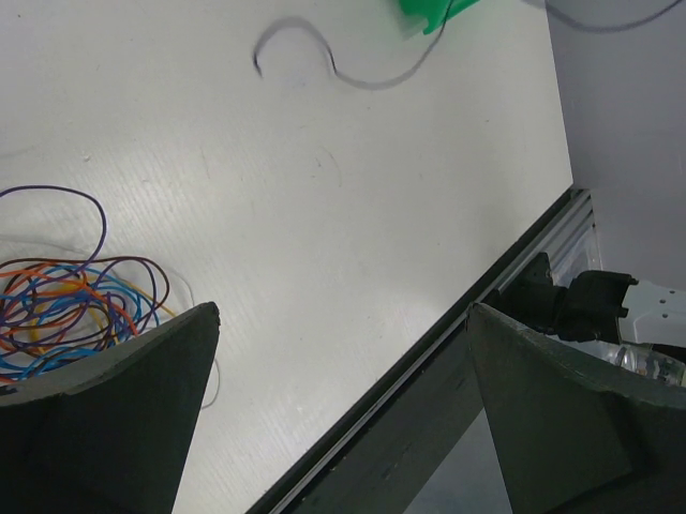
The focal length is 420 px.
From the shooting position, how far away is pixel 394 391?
0.467 m

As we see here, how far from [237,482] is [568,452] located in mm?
332

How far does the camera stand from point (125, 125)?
0.275m

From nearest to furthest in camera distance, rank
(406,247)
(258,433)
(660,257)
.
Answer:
(258,433) < (406,247) < (660,257)

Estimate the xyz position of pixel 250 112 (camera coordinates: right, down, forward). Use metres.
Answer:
(-0.075, -0.119, 0.332)

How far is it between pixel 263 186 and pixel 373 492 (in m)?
0.341

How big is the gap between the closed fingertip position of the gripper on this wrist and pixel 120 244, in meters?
0.199

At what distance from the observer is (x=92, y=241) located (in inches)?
10.55

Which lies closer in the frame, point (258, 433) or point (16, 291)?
point (16, 291)

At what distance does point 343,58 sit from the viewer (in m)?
0.387

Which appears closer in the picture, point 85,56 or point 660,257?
point 85,56

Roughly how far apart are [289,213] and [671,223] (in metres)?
0.697

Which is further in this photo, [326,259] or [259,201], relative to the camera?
[326,259]

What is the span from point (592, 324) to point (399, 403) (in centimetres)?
25.6

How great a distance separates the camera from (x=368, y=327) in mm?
433

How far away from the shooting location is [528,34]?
59.8 centimetres

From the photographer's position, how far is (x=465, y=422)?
0.554 metres

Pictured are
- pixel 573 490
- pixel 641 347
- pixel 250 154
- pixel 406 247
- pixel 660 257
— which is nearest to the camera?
pixel 573 490

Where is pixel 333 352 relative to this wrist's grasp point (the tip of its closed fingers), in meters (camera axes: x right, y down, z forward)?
(-0.010, 0.069, 0.256)

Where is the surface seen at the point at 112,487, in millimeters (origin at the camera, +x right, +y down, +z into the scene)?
(-46, 44, 82)

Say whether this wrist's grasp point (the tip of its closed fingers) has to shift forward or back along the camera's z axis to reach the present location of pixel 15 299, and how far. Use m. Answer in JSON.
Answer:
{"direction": "forward", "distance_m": 0.075}

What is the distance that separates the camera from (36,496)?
2.60 inches

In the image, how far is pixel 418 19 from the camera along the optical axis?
448 millimetres

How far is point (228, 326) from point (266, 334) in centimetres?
3.6

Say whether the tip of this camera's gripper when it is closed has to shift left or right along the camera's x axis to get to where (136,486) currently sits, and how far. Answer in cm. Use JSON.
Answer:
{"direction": "left", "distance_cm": 4.4}

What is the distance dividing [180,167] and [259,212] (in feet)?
0.231

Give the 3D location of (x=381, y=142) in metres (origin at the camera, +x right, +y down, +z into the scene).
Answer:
(0.036, -0.122, 0.425)
